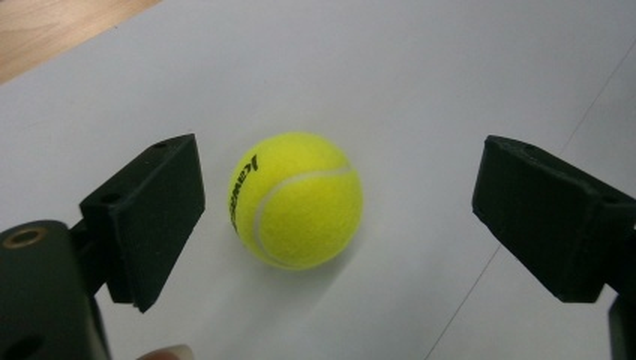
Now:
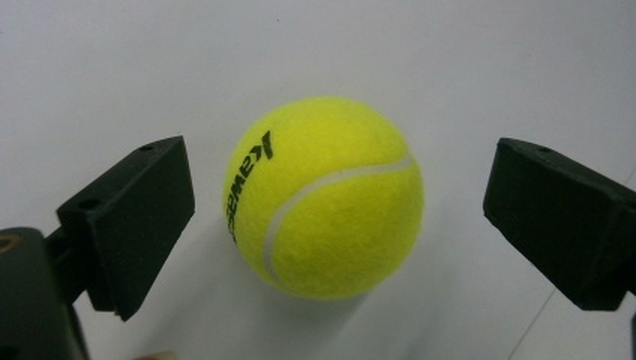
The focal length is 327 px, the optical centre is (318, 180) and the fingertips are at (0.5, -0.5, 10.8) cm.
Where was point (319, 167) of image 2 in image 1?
[285, 172]
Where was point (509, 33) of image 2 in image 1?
[440, 80]
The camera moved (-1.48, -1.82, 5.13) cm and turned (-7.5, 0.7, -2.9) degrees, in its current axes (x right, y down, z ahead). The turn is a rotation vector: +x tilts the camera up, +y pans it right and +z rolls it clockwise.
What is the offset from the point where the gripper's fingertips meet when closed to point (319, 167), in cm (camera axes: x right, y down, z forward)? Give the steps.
Match in image 1: (285, 172)
Lens distortion: small
Without the rotation = (285, 172) rotated by (7.5, -0.7, 2.9) degrees = (282, 127)
Shift in y = 127 - 167 = -40 px
Pixels from centre = 127 - 180 = -53 px
Depth = (focal length · move down - pixels from centre · move ahead) / shift = (327 · (-1.82) - (-53) · 5.13) / (-40) = (-595.14 - (-271.89)) / (-40) = -323.25 / (-40) = 8.1 cm
Right of the camera = (x - centre x) · depth / focal length = (319 - 318) · 8.1 / 327 = 0.0 cm
Down from the camera = (y - centre y) · depth / focal length = (167 - 180) · 8.1 / 327 = -0.3 cm
Offset = (right, down, depth) - fingertips = (0.0, -0.3, 8.1) - (0.5, -0.5, 10.8) = (-0.5, 0.2, -2.7) cm
Would the fingertips close on that exact spot? maybe
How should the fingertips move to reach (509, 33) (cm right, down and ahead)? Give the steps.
Match in image 1: (440, 80)
Lens distortion: small
Without the rotation = (440, 80) rotated by (7.5, -0.7, 2.9) degrees = (448, 38)
Shift in x = 448 - 509 = -61 px
Pixels from centre = 448 - 318 = 130 px
Depth = (focal length · move right - pixels from centre · move ahead) / shift = (327 · (-1.48) - 130 · 5.13) / (-61) = (-483.96 - 666.9) / (-61) = -1150.86 / (-61) = 18.9 cm
Right of the camera ≈ 11.2 cm
Down from the camera ≈ -8.6 cm
Offset = (right, down, depth) - fingertips = (11.2, -8.6, 18.9) - (0.5, -0.5, 10.8) = (10.7, -8.1, 8.1) cm
Would the fingertips close on that exact spot? no
